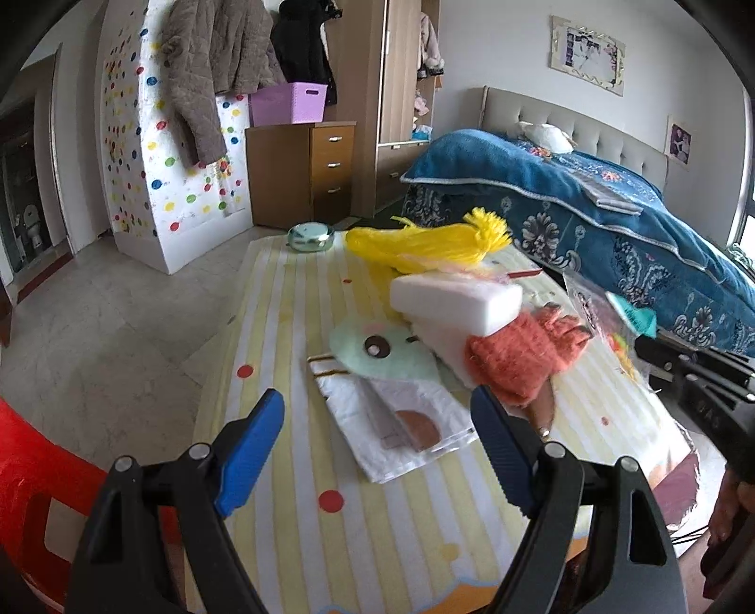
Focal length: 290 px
1. Taking the white foam block located at <453, 302> as the fixed target, in which direction, right or left, must the metal tin located at <312, 236> travel within the frame?
A: right
B: left
A
2. Horizontally in the photo, is the path from the white foam block located at <453, 302> to the wooden drawer cabinet located at <302, 175> to the right or to the left?
A: left
B: right
A
3. In the robot's view, is the metal tin located at <312, 236> narrower than 3 cm?
A: No
B: Yes
A
4. What depth direction, closer to the camera or farther from it, takes the metal tin located at <312, 236> to the pale green plush located at <378, 354>?
A: closer
B: farther
A
5. to bring the wooden drawer cabinet located at <302, 175> to the white foam block located at <453, 302>, closer to camera or farther from camera?
A: closer
B: farther
A
